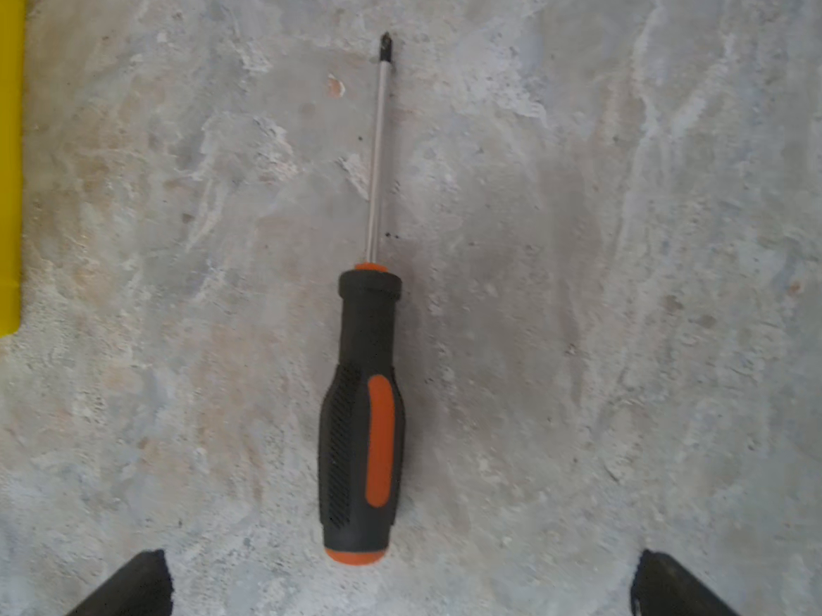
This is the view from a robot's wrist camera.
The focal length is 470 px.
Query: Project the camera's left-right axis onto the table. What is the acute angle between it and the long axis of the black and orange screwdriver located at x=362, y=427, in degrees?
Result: 89 deg
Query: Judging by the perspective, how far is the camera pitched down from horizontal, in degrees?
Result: 79 deg
